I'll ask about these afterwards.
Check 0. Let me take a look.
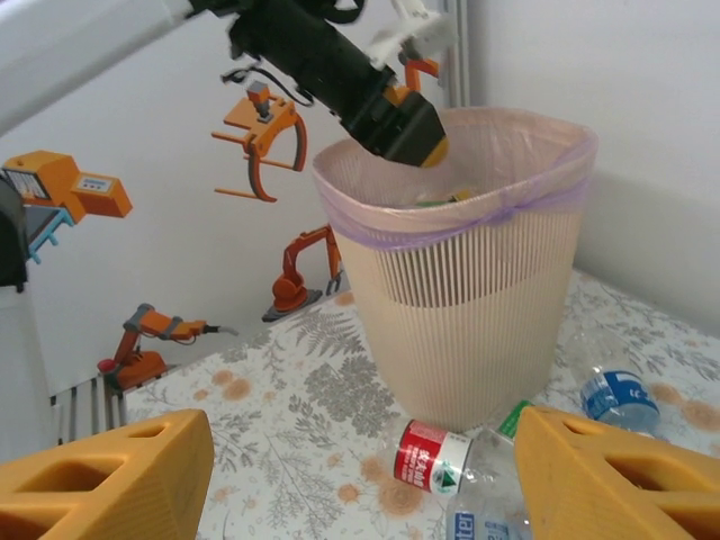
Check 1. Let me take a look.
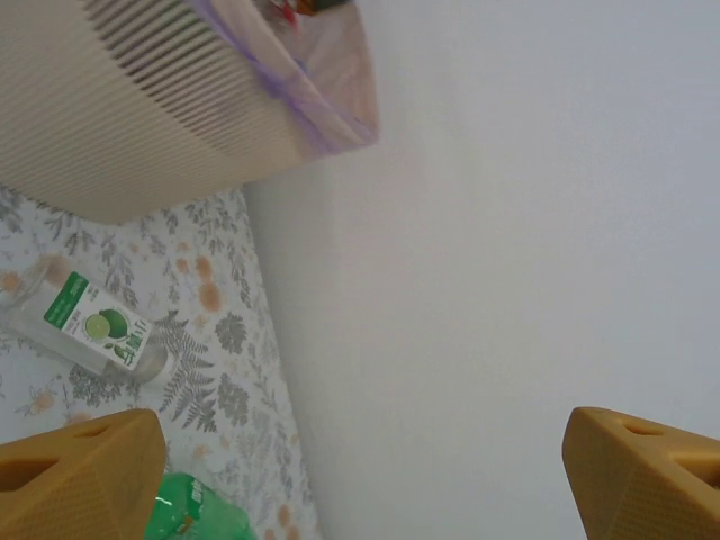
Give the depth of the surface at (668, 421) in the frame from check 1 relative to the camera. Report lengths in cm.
around 55.9 cm
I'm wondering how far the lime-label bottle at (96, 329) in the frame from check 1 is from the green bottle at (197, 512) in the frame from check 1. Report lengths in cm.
around 19.6 cm
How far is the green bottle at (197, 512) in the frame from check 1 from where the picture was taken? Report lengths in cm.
around 41.5 cm
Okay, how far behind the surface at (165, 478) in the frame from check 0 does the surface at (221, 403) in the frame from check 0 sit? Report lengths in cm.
around 54.2 cm
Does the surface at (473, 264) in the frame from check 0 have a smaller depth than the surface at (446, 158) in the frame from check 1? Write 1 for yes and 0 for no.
1
